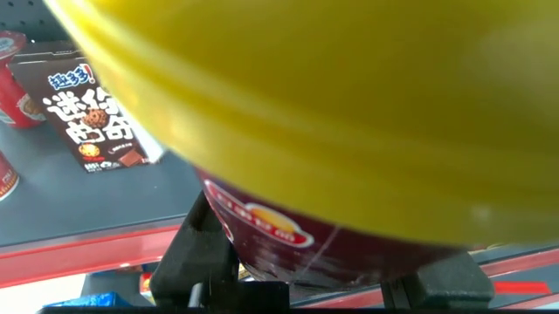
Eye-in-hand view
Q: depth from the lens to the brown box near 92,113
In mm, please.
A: approx. 292 millimetres
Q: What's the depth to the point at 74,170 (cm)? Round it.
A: approx. 35 centimetres
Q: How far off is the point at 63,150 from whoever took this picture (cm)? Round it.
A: approx. 37 centimetres
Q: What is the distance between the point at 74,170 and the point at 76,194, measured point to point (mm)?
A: approx. 39 millimetres
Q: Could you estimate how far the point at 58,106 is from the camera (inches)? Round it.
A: approx. 11 inches
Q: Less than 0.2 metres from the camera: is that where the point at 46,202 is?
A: no
